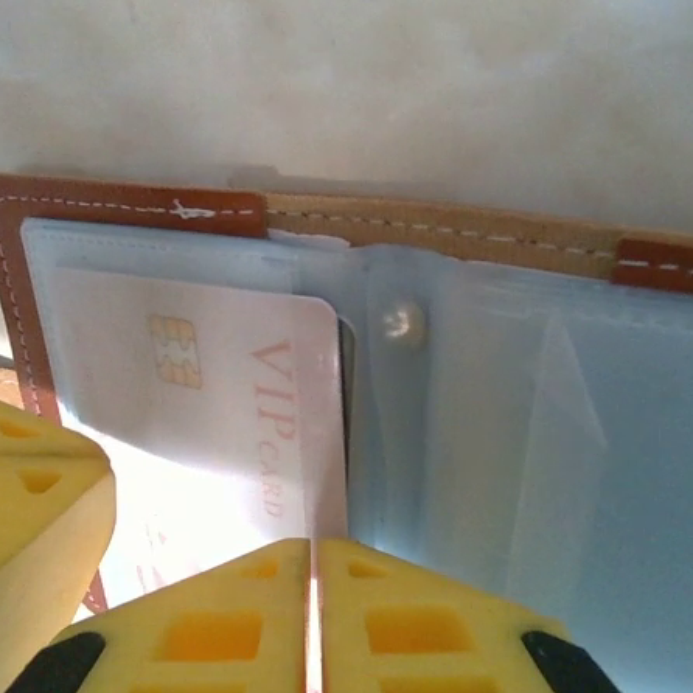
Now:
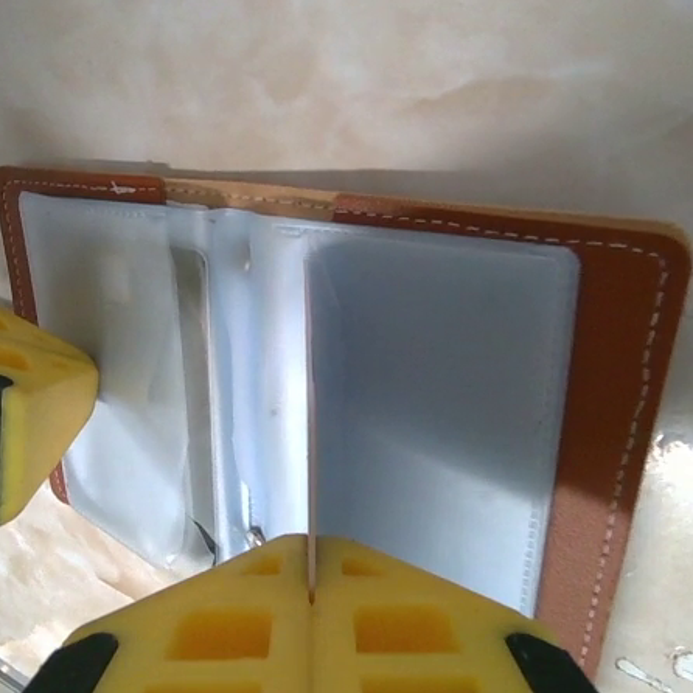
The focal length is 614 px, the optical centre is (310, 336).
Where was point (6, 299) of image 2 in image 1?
[5, 357]
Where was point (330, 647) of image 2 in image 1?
on the gripper
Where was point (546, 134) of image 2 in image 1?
out of view
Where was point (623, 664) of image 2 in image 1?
out of view
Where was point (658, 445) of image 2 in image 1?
out of view
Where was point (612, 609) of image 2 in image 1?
out of view
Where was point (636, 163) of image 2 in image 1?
out of view
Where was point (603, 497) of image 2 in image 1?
out of view
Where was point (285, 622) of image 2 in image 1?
on the gripper
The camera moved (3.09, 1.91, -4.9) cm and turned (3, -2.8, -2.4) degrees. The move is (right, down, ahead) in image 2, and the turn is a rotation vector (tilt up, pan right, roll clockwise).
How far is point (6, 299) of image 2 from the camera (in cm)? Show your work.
Match in image 1: (5, 357)
Lens distortion: small
Without the rotation = (5, 357) rotated by (-3, 2.8, 2.4) degrees = (40, 376)
Disparity in y = 376 - 299 = 77 px
Pixels from centre = 376 - 336 = 40 px
Depth = (focal length * move down - pixels from centre * move ahead) / disparity = (614 * 1.91 - 40 * (-4.9)) / 77 = (1172.74 - (-196)) / 77 = 1368.74 / 77 = 17.8 cm
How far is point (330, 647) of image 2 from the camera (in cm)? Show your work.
Match in image 1: it moves with the camera, so can't triangulate
Depth ≈ 6.2 cm
